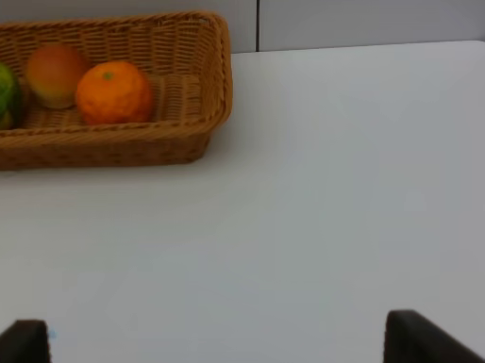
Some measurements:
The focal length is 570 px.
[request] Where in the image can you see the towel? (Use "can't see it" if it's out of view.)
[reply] can't see it
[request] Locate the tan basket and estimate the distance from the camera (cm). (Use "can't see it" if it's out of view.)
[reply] column 75, row 144, 49.9 cm
